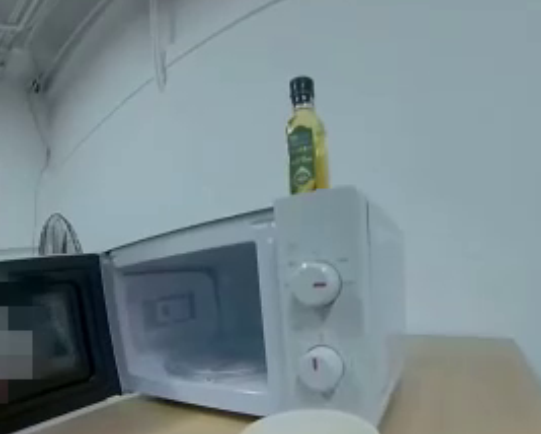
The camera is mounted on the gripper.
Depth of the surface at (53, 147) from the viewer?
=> 2.53 meters
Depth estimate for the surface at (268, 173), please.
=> 1.21 meters
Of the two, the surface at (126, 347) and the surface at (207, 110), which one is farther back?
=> The surface at (207, 110)
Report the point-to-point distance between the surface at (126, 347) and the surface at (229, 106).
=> 1.15 meters
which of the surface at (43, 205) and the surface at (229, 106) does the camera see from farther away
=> The surface at (43, 205)
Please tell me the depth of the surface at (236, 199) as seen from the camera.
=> 1.28 meters
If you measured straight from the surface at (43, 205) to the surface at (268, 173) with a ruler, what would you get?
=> 2.32 meters
